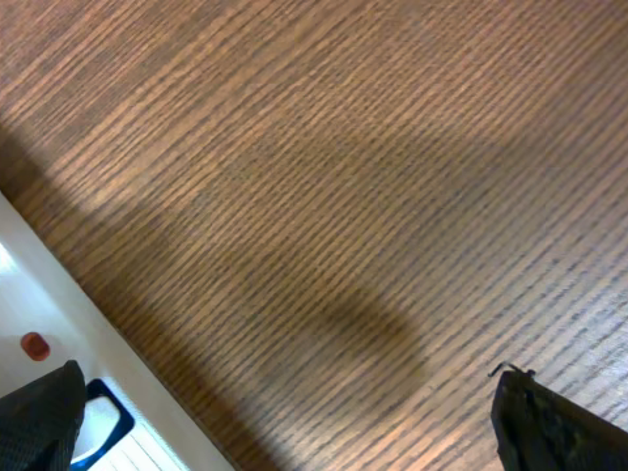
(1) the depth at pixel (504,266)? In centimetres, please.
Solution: The depth is 11.8 cm.
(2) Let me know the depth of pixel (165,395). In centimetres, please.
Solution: That's 11.4 cm.
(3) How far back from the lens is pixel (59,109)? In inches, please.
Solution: I'd say 4.8 in.
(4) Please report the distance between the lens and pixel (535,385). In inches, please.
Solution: Roughly 3.4 in.
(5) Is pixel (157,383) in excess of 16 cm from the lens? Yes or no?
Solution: No.
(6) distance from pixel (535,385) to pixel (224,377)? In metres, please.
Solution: Just about 0.077 m.
